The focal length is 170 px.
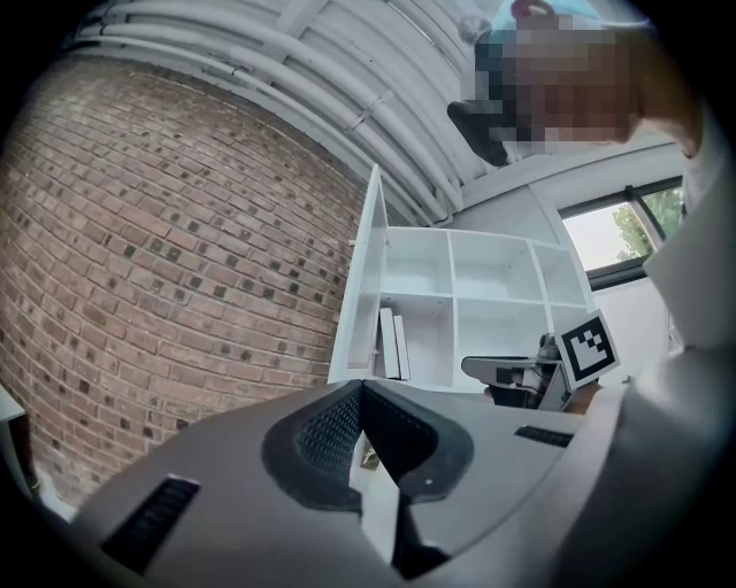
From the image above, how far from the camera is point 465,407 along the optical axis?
0.220 feet

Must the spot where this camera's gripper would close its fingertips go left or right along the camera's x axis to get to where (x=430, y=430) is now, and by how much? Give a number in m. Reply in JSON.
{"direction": "right", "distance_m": 0.017}

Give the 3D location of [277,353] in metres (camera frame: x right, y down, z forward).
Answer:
(-0.329, 0.224, 0.580)

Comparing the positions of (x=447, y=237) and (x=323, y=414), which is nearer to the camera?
(x=323, y=414)

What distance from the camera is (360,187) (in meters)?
1.123

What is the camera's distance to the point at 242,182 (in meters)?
0.574

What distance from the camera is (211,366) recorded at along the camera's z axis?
418 millimetres

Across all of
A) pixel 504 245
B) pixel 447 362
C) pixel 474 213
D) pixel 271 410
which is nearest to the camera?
pixel 271 410

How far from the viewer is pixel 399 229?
732 millimetres

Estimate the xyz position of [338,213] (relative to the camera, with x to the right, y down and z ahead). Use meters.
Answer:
(-0.160, -0.454, 0.928)

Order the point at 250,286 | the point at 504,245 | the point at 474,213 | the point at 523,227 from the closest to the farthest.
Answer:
the point at 250,286 → the point at 504,245 → the point at 523,227 → the point at 474,213

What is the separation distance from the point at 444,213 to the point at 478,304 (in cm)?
104.5

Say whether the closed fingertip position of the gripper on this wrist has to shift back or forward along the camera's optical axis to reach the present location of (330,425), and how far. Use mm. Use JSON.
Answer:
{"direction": "back", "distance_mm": 39}

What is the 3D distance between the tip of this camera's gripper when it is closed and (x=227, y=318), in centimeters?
60.6

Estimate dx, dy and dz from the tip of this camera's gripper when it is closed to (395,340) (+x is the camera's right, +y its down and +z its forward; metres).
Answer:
(0.097, 0.126, 0.519)

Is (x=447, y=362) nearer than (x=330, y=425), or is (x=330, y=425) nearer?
(x=330, y=425)

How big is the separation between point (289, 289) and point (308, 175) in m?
0.665

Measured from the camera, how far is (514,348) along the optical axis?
2.162 ft

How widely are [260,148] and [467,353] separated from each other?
1424 mm

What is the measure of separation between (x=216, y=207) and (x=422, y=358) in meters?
1.061

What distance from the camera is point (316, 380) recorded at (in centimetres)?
66.0

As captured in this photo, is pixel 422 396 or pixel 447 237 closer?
pixel 422 396

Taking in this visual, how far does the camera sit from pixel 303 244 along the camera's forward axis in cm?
73.9

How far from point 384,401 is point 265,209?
0.821m

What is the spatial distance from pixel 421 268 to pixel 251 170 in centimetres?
97.5

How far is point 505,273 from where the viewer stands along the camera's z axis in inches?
31.87

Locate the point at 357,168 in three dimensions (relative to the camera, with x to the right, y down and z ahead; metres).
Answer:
(-0.074, -0.933, 1.132)
